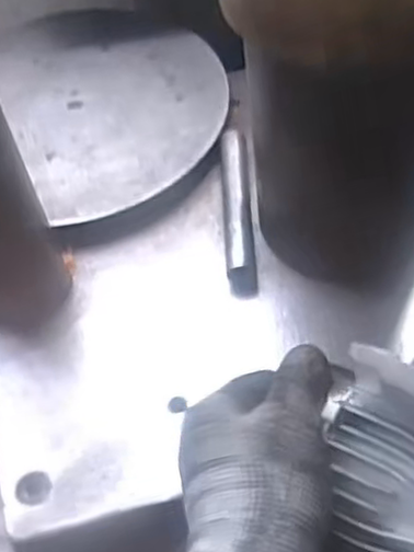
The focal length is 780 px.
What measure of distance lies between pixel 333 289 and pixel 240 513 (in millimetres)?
249

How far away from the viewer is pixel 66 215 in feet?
1.873

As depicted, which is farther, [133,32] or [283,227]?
[133,32]

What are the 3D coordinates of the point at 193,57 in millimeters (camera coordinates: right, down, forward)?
(-10, -181, 665)

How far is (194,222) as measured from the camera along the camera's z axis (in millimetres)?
582

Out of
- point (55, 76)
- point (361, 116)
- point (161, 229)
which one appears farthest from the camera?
point (55, 76)

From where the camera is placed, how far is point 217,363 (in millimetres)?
513

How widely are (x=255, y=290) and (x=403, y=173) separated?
0.420ft

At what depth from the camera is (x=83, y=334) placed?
1.750ft

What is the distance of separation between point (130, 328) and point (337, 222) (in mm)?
157

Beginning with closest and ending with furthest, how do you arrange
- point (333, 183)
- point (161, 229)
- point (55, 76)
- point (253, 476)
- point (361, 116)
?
point (253, 476) → point (361, 116) → point (333, 183) → point (161, 229) → point (55, 76)

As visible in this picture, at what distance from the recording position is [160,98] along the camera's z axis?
64.6 cm

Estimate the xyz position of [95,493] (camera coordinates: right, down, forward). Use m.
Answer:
(-0.066, 0.130, 0.457)

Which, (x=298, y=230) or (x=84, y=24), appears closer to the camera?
(x=298, y=230)

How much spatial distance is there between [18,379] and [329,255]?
22.5cm

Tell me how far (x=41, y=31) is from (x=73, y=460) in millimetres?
414

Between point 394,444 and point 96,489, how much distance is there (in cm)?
19.3

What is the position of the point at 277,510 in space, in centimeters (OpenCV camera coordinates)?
(3.0, 9.9, 32.0)

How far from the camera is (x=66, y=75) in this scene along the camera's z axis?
674mm

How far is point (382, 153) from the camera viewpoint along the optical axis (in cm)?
48.3

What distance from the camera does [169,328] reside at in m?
0.534

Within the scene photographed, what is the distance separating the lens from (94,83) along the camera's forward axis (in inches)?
26.16
